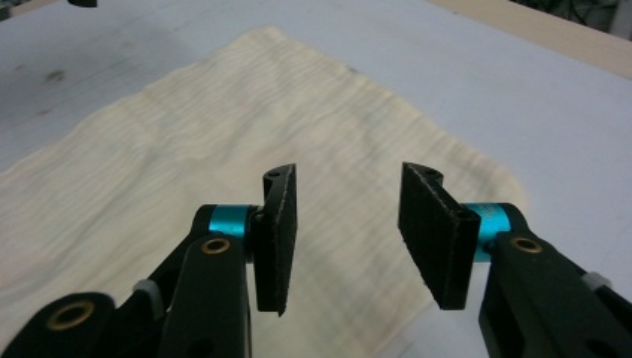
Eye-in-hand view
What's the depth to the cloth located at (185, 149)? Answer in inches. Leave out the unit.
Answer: 9.6
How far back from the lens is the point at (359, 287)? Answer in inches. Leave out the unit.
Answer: 6.8
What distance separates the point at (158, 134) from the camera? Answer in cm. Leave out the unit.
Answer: 25.5
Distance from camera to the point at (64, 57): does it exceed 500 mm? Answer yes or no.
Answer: No.
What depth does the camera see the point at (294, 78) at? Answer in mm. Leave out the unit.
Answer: 280
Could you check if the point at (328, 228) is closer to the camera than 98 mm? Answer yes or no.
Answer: No.
